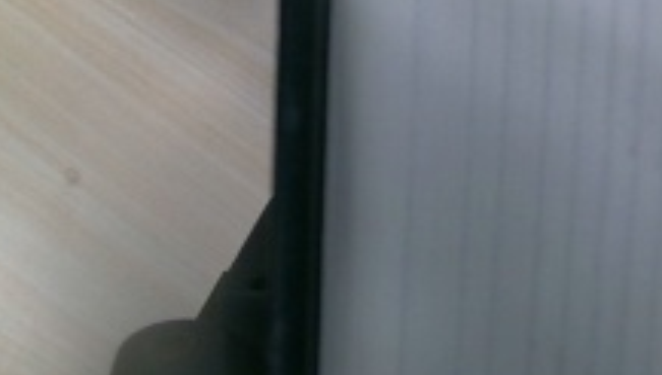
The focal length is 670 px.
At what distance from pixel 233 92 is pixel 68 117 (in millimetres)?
62

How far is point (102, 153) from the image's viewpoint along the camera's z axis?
257 millimetres

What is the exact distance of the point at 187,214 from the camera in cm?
25.4

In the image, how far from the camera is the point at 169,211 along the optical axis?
0.837 ft

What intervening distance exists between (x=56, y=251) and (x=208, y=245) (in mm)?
57

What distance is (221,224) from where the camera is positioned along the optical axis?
0.830ft

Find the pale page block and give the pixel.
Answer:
[605,196]

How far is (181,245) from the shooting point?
25.5 centimetres

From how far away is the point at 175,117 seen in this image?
0.252 metres

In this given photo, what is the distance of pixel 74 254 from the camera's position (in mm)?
260

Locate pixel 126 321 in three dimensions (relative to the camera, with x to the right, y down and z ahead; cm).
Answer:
(-7.6, 5.1, 26.0)

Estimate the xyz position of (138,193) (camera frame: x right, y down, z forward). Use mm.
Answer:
(-70, 2, 256)

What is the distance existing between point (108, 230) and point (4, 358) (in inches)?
2.52

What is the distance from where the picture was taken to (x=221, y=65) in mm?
249
